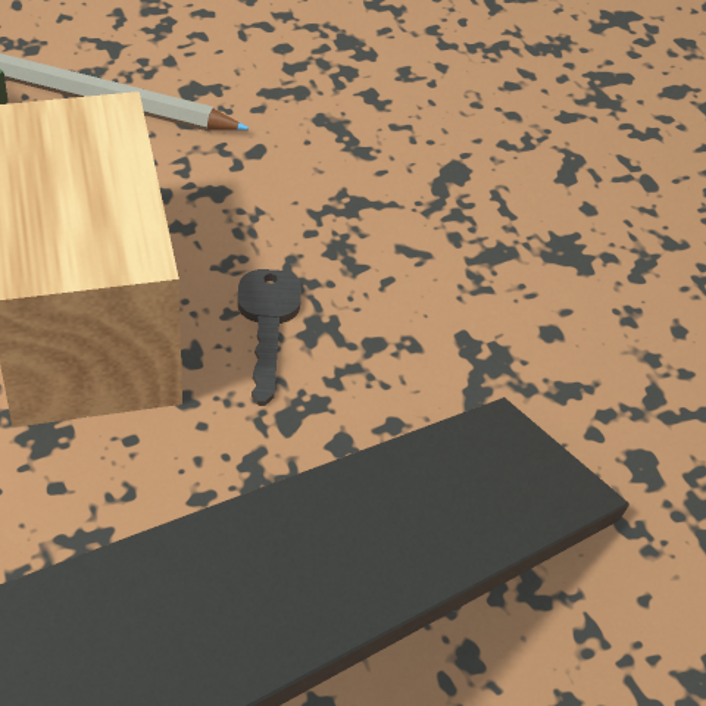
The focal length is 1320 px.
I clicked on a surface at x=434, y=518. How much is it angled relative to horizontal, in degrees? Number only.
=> 22
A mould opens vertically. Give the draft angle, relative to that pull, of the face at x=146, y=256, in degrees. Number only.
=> 90
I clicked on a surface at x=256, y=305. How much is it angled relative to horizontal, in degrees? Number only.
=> 1
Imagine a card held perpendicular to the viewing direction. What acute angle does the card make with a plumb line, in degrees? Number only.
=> 49
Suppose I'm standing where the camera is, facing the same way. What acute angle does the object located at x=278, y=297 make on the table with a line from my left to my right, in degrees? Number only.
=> 89
